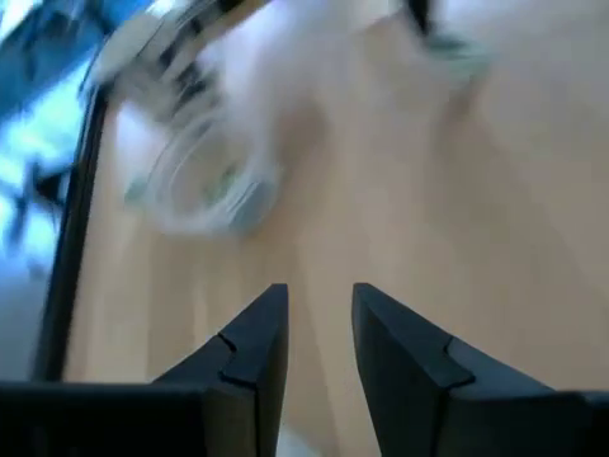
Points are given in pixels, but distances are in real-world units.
Operator: Work out how far point x=297, y=202 is from point x=324, y=423.
Robot: 15.1 centimetres
Operator: Can you estimate how far point x=490, y=273 is from point x=428, y=229?
Robot: 4.3 centimetres
Operator: Give me the range from the camera to point x=438, y=159.
Robot: 26.9 centimetres
Operator: Give me the depth of point x=302, y=348.
Robot: 25.0 centimetres
Operator: depth of point x=90, y=172
Robot: 47.2 centimetres
